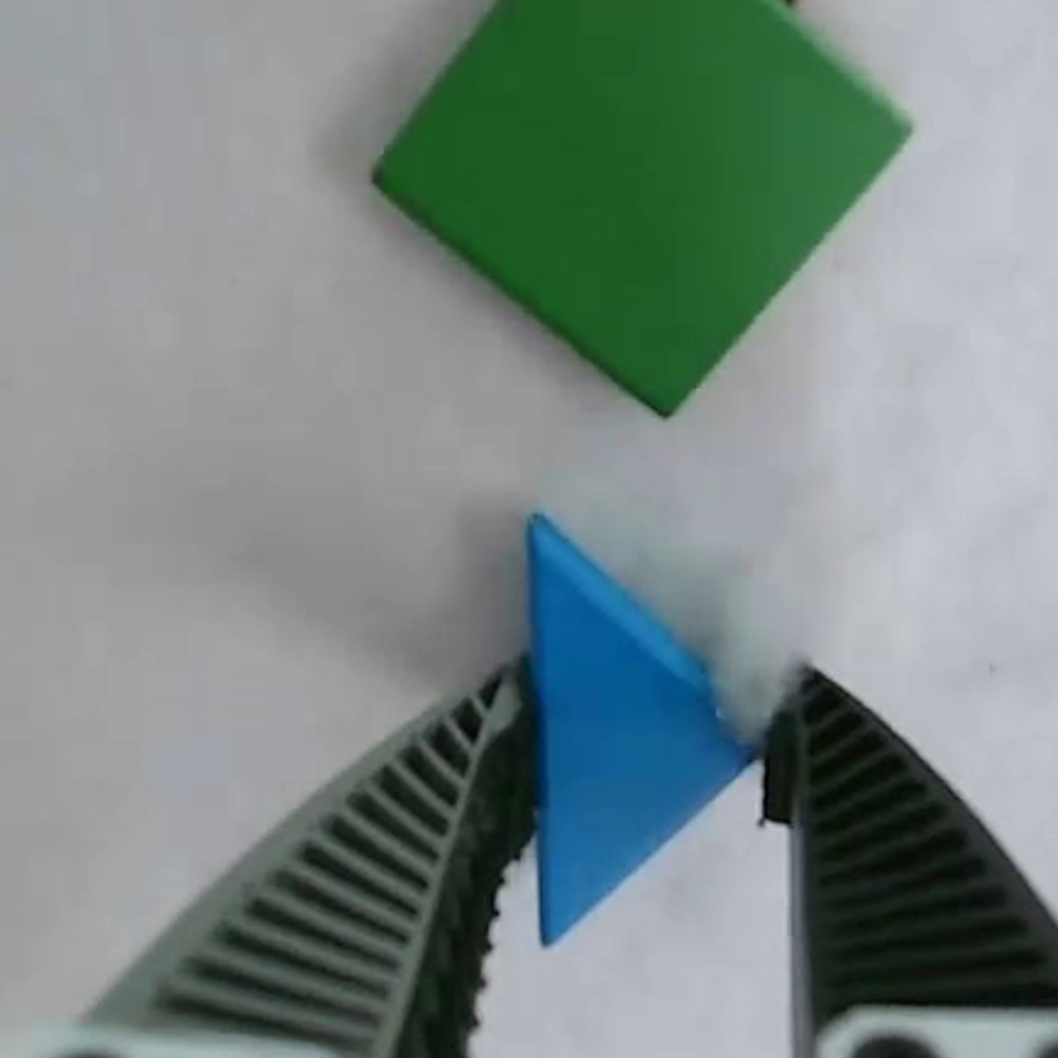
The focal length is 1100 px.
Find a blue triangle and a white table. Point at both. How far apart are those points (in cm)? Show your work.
Blue triangle: at (614, 763), depth ≈ 11.5 cm
White table: at (108, 409), depth ≈ 11.0 cm
Gap in the image plane ≈ 6.2 cm
Depth gap = 11.5 − 11.0 = 0.5 cm
Total distance = √(gap in the image plane² + depth gap²) = √(6.2² + 0.5²) = 6.2 cm
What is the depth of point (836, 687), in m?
0.113
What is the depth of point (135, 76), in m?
0.102
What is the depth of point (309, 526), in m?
0.115
